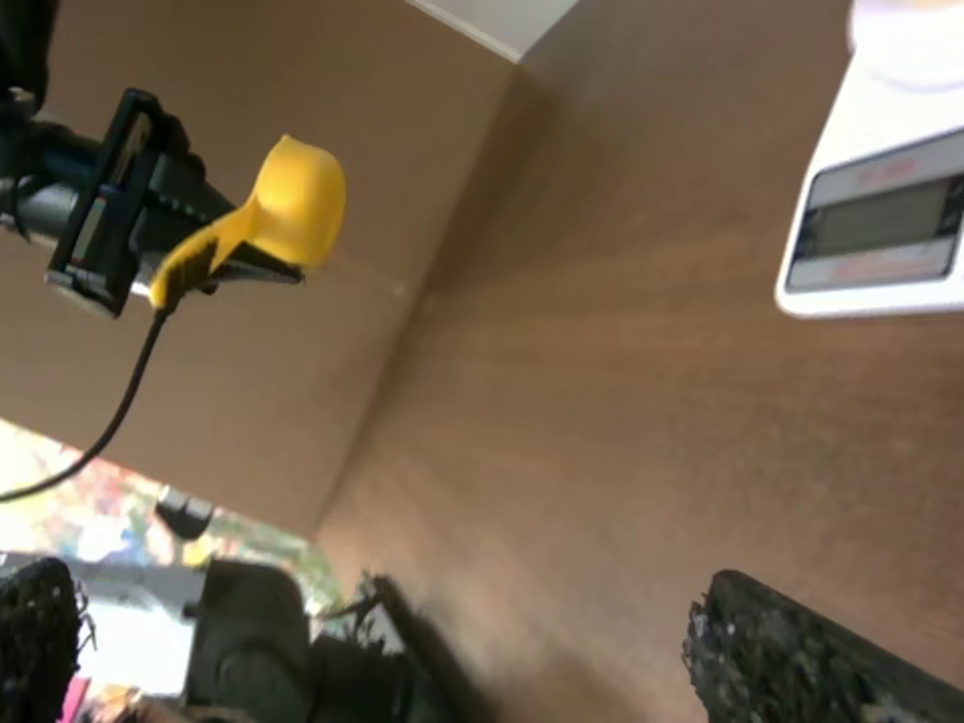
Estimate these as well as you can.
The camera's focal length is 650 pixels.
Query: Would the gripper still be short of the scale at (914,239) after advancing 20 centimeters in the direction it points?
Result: Nope
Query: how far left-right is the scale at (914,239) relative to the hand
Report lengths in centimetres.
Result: 18.4 centimeters right to line up with the scale at (914,239).
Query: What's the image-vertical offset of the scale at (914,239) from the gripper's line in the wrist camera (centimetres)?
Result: Moving 1.5 centimeters up aligns it.
